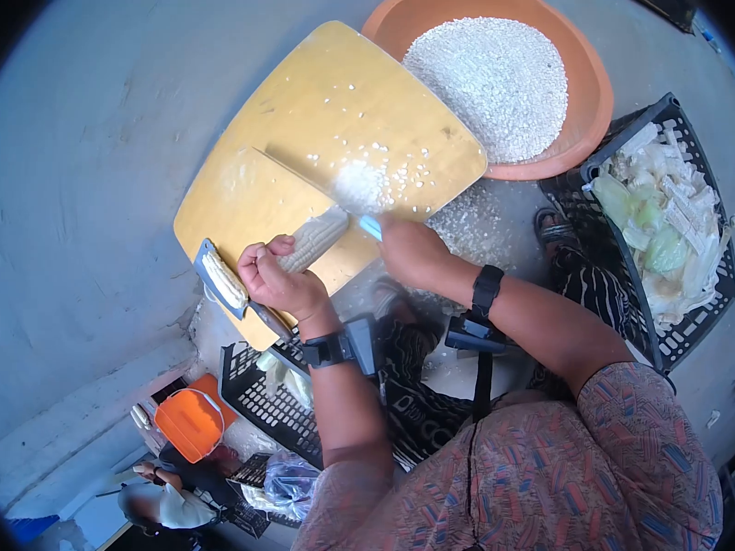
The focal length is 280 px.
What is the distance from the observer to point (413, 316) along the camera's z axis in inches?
28.79

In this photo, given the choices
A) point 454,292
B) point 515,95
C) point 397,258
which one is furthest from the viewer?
point 515,95

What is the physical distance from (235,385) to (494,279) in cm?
81.7

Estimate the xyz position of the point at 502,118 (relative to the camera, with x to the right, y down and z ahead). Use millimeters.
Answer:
(261, -312, 443)

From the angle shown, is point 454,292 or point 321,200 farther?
point 321,200

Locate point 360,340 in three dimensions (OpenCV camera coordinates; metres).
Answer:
(-0.008, 0.072, 0.311)

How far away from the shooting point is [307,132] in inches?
16.40

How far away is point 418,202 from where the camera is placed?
392mm

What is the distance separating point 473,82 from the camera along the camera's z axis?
1.357 ft

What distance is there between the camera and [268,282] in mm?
285

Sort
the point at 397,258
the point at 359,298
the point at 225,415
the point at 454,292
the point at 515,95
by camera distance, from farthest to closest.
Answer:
the point at 225,415
the point at 359,298
the point at 515,95
the point at 397,258
the point at 454,292

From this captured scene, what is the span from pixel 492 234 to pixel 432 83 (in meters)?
0.383

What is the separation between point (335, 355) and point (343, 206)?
223 millimetres

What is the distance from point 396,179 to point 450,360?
22.19 inches

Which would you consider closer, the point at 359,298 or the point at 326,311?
the point at 326,311

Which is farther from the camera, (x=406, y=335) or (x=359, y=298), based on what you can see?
(x=359, y=298)

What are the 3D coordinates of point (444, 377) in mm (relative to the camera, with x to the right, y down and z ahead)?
(229, 300, 778)

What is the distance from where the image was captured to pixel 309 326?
1.049 feet

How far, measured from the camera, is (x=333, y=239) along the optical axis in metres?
0.384

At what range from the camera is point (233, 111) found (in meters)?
0.442

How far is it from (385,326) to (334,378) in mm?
296

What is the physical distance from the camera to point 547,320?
0.733 feet

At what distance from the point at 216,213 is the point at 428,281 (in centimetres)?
45.3
